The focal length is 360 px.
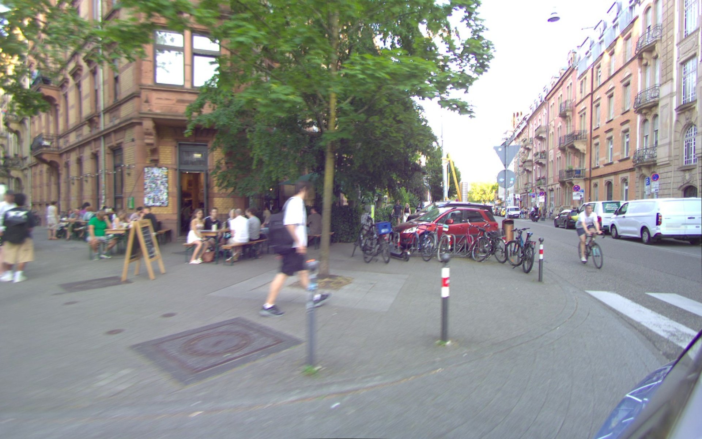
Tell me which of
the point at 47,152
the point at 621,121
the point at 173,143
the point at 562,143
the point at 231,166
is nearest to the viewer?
the point at 231,166

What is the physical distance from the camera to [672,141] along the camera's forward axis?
2074 cm

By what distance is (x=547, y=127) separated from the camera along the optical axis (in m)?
49.5

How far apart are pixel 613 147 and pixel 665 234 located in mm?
18104

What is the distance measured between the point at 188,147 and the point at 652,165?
27.1 meters

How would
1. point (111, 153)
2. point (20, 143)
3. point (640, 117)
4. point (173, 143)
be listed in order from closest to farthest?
point (173, 143)
point (111, 153)
point (640, 117)
point (20, 143)

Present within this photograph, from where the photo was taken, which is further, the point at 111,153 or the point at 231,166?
the point at 111,153

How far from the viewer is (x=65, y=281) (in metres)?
6.90

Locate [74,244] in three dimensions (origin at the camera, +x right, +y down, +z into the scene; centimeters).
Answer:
(-979, 100, 1307)

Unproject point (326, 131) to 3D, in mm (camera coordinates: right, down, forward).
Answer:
(-351, -1399, 6322)

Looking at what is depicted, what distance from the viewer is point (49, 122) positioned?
2316 cm

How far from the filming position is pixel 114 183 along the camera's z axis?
15.7m

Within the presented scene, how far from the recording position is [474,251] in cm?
1179

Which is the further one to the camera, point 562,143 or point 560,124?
point 560,124

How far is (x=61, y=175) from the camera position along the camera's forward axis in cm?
2129

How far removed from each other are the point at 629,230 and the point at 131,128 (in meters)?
22.5

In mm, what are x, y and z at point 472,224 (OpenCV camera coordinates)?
(4025, 265, 11571)

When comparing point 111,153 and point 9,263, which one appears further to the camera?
point 111,153

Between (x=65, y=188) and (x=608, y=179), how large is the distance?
38844mm

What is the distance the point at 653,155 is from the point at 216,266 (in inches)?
1040

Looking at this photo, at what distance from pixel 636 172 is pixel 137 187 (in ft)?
99.7

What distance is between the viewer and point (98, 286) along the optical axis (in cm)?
637

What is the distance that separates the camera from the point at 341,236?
13787 mm
